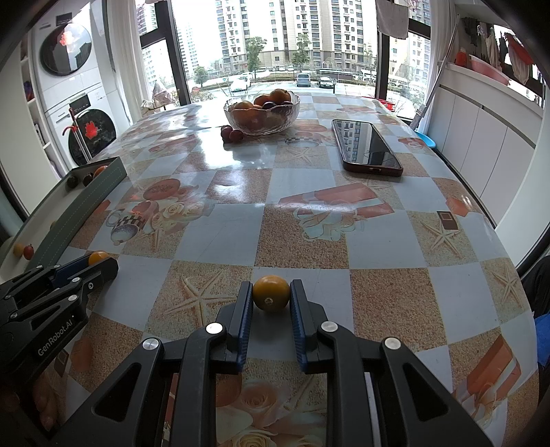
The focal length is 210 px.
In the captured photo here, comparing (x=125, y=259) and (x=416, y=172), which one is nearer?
(x=125, y=259)

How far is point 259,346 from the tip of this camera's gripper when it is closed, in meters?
0.034

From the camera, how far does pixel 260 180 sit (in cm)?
21.5

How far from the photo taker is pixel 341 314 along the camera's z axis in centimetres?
11.6

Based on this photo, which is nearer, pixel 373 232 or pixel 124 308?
pixel 124 308

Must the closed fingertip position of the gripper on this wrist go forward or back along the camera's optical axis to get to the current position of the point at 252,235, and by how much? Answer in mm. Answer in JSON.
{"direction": "forward", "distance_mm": 35}

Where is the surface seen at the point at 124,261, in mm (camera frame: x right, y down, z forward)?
(-130, 24, 157)

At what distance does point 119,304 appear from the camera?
0.420 ft

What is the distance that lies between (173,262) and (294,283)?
98 millimetres

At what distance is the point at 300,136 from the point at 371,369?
301mm

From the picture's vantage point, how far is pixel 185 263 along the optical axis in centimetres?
15.2

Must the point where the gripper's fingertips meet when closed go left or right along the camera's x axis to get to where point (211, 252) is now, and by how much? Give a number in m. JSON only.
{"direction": "left", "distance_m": 0.045}

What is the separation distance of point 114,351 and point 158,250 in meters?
0.093

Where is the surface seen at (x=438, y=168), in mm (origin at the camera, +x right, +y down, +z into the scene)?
(233, -92, 212)

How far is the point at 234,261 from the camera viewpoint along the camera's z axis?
0.149 m

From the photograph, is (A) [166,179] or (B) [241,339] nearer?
(B) [241,339]

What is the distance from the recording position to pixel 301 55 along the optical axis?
7.036 feet

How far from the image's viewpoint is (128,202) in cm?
21.9

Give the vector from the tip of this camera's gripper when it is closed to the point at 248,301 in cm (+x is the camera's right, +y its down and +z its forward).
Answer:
(-1.1, -0.5, -3.1)

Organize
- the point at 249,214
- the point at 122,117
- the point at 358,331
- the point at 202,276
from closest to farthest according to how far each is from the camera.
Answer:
the point at 358,331 → the point at 202,276 → the point at 249,214 → the point at 122,117

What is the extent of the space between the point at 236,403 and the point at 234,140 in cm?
30.7

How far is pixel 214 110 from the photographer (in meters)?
0.447

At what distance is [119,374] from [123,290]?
0.117 meters

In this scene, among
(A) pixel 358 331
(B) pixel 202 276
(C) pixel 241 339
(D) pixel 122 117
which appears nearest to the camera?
(C) pixel 241 339

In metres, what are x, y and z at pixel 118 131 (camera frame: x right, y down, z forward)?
(-1.333, -0.916, 1.340)

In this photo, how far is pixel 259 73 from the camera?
235.4cm

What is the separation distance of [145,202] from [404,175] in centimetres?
30.4
